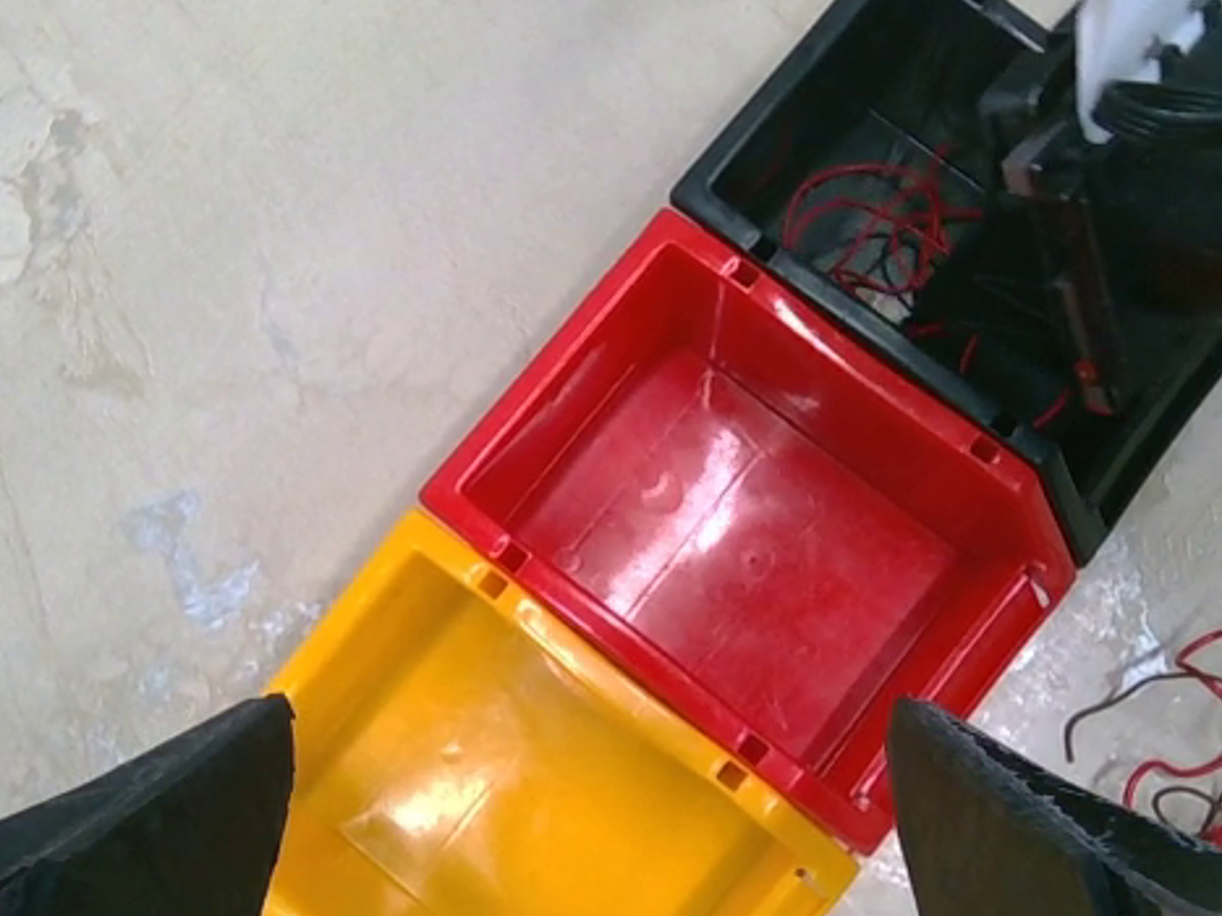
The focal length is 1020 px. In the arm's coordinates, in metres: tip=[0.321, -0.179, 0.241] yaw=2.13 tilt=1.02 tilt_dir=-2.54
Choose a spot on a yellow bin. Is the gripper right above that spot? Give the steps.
Yellow bin: pixel (540, 880)
Going straight down, the gripper lands at: (636, 725)
Gap right in the picture ≈ -0.038 m
Gap up in the picture ≈ -0.054 m
Picture right, in the arm's axes = (cos(yaw), sin(yaw)) = (cos(2.13), sin(2.13)) = (-0.531, 0.848)
Picture up, in the arm's axes = (-sin(yaw), cos(yaw)) = (-0.848, -0.531)
Move = gap right × picture right + gap up × picture up = -0.038 × (-0.531, 0.848) + (-0.054) × (-0.848, -0.531) = (0.066, -0.004) m
Target = tip + move = (0.321, -0.179) + (0.066, -0.004) = (0.387, -0.183) m
Length of the move = √(0.066² + (-0.004)²) = 0.066 m
Lined up (within 0.02 m)? 0.066 ≥ 0.02, so no
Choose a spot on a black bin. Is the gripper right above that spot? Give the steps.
Black bin: pixel (896, 77)
Going straight down, the gripper lands at: (636, 725)
Gap right in the picture ≈ 0.089 m
Gap up in the picture ≈ 0.230 m
Picture right, in the arm's axes = (cos(yaw), sin(yaw)) = (cos(2.13), sin(2.13)) = (-0.531, 0.848)
Picture up, in the arm's axes = (-sin(yaw), cos(yaw)) = (-0.848, -0.531)
Move = gap right × picture right + gap up × picture up = 0.089 × (-0.531, 0.848) + 0.230 × (-0.848, -0.531) = (-0.242, -0.047) m
Target = tip + move = (0.321, -0.179) + (-0.242, -0.047) = (0.079, -0.226) m
Length of the move = √((-0.242)² + (-0.047)²) = 0.247 m
Lined up (within 0.02 m)? 0.247 ≥ 0.02, so no
